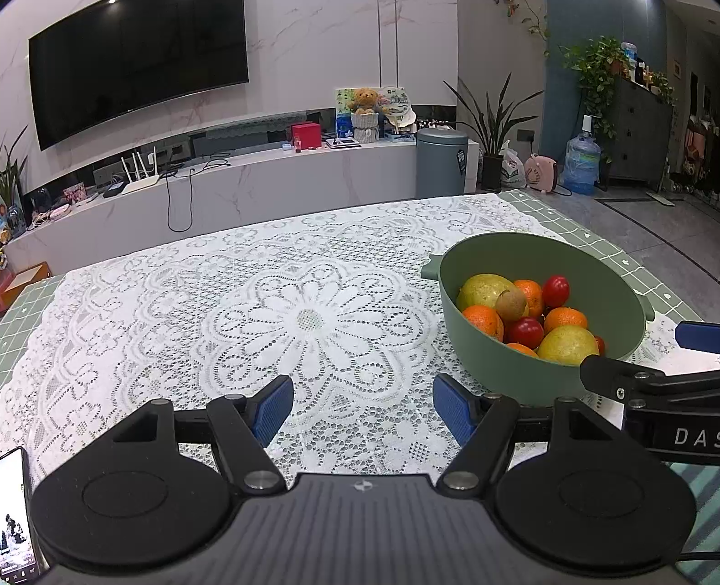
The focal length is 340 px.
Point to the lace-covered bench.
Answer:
(224, 291)

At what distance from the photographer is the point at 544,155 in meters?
2.147

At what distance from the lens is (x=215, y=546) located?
40mm

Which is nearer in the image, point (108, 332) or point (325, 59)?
point (108, 332)

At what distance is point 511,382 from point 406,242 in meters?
0.312

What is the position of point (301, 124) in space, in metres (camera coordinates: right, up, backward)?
(-0.310, 0.887, -1.628)

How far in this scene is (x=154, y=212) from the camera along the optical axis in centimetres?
138.1

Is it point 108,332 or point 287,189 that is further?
point 287,189

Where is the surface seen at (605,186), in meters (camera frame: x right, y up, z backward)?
(1.922, 0.846, -2.061)

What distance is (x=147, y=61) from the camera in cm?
109.6

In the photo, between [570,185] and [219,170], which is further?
[570,185]

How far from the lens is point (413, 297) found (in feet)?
1.268

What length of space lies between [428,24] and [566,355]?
2.016 meters

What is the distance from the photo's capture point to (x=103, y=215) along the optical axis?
4.218 feet

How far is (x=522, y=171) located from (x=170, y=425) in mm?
2277

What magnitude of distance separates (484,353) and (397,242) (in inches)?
11.81

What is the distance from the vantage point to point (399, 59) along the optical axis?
61.51 inches

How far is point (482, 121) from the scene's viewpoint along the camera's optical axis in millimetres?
1743
